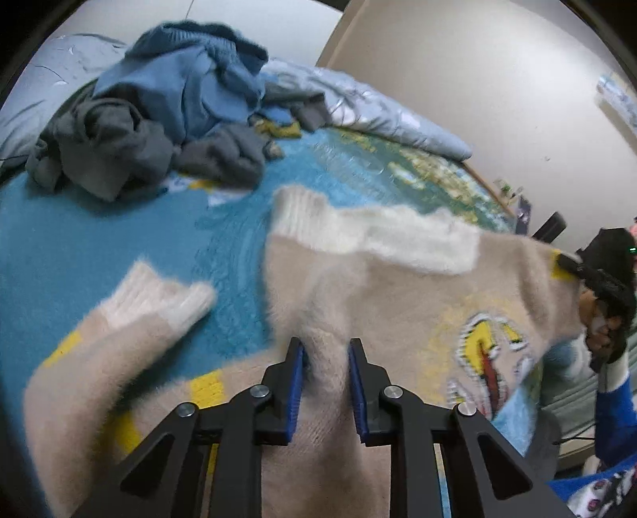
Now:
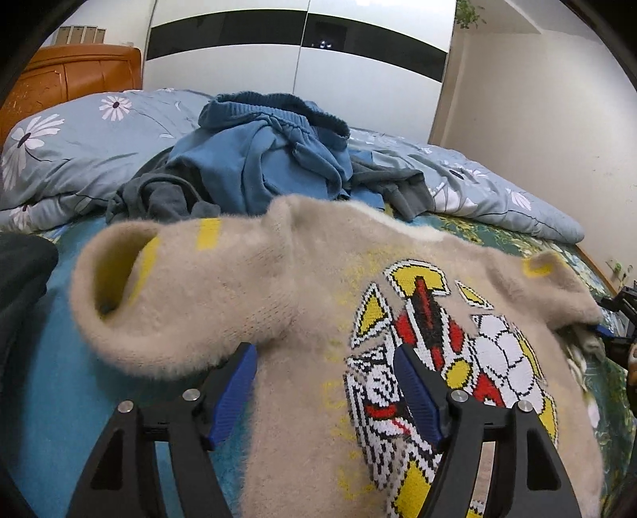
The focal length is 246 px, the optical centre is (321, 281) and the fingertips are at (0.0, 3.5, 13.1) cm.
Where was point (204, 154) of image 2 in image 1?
[147, 77]
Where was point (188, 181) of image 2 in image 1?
[131, 103]
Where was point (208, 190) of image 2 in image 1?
[149, 110]
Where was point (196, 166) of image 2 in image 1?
[135, 90]
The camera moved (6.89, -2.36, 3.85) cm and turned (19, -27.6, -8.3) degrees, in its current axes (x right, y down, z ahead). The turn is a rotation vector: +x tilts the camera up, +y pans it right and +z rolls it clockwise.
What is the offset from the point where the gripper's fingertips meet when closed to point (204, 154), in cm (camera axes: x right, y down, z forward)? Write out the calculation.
Match in image 1: (147, 77)
Lens distortion: too large to triangulate
Depth by eye: about 21.6 cm
Right of the camera: about -12.6 cm
Down from the camera: about -13.7 cm
Offset = (right, down, depth) - fingertips = (-12.6, -13.7, 21.6) - (0.0, 3.5, 13.1) = (-12.6, -17.2, 8.5) cm
Between the fingers? no
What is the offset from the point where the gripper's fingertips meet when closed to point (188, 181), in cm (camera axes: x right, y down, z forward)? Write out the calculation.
Match in image 1: (131, 103)
Lens distortion: too large to triangulate
Depth by eye: about 22.4 cm
Right of the camera: about -14.6 cm
Down from the camera: about -11.0 cm
Offset = (right, down, depth) - fingertips = (-14.6, -11.0, 22.4) - (0.0, 3.5, 13.1) = (-14.6, -14.5, 9.3) cm
Between the fingers? no
